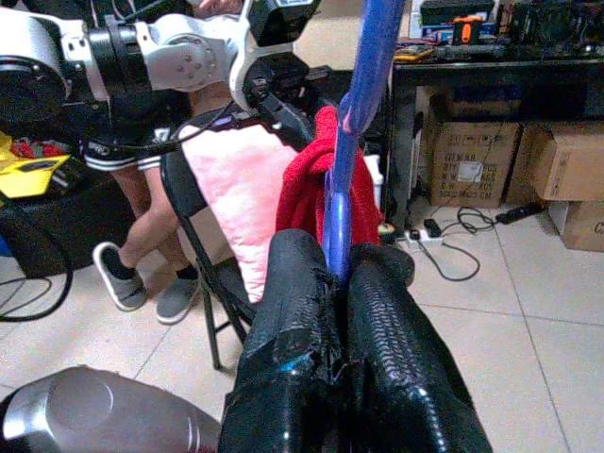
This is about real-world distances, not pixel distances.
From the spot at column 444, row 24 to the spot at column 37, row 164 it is 146.6 centimetres.
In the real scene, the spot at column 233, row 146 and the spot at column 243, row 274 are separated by 26.4 centimetres, point to point.
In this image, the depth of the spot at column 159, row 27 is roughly 32.3 centimetres.
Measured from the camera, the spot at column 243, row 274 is 80.3 centimetres away.
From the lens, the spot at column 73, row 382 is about 32.2 centimetres away.
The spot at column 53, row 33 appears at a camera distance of 29.1 centimetres.
